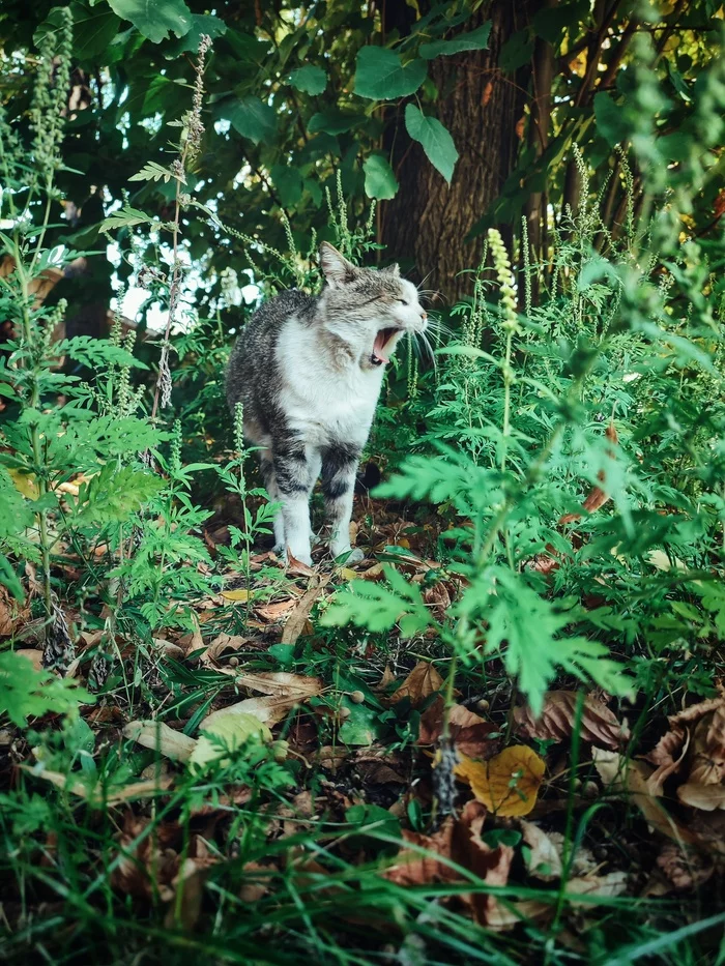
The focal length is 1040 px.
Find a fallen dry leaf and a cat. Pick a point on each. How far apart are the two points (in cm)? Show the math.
Fallen dry leaf: at (104, 793), depth ~ 63.6 cm
Cat: at (320, 390), depth ~ 117.9 cm
Gap across the image ~ 31.4 cm
Depth gap = 117.9 - 63.6 = 54.3 cm
Straight-line distance = sqrt(gap across the image**2 + depth gap**2) = sqrt(31.4**2 + 54.3**2) = 62.7 cm
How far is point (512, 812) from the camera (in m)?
0.689
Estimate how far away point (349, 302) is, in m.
1.180
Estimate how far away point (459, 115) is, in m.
1.242
